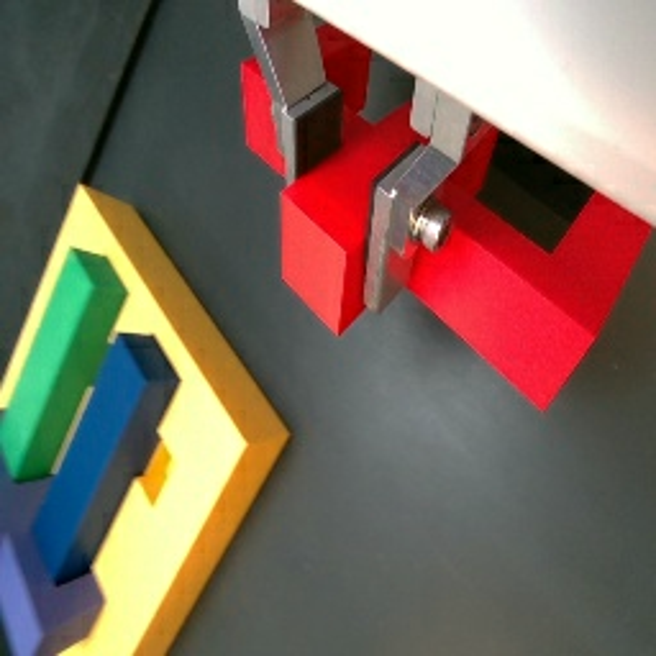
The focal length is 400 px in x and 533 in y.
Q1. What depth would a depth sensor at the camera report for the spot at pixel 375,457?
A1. 0.258 m

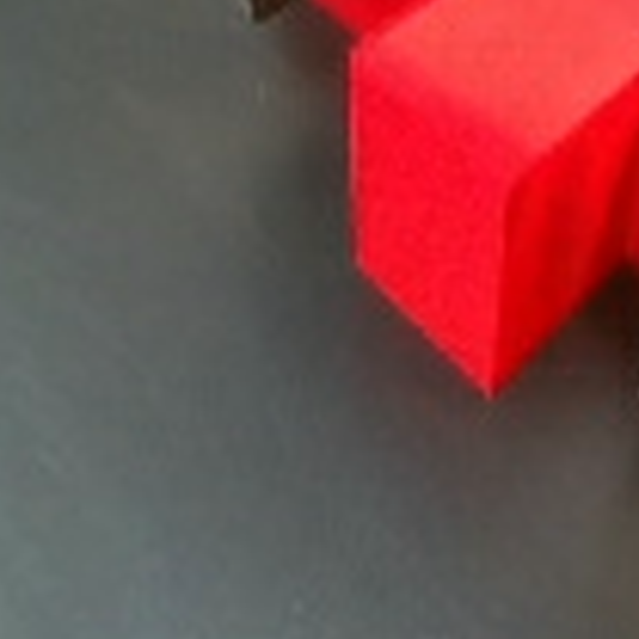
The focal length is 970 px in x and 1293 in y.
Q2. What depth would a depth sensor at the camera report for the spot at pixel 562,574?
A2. 0.125 m

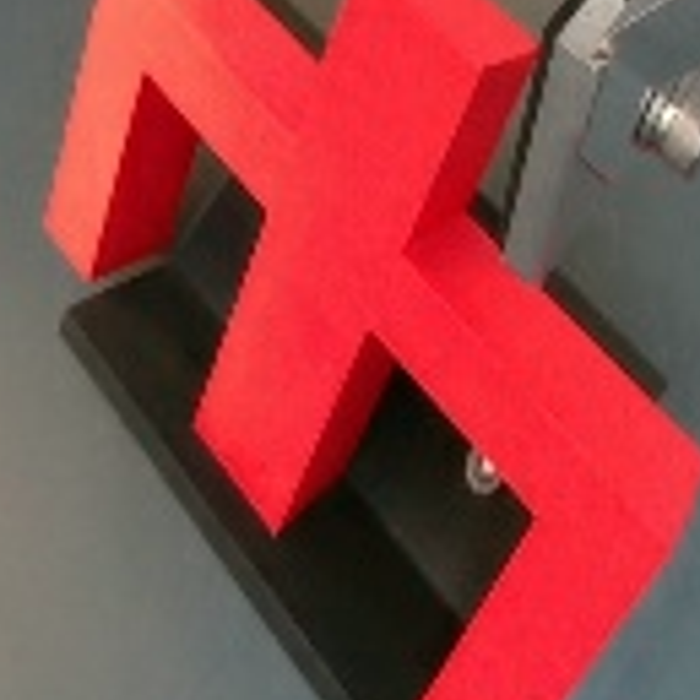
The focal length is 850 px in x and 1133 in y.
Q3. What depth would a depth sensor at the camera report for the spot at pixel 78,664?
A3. 0.240 m

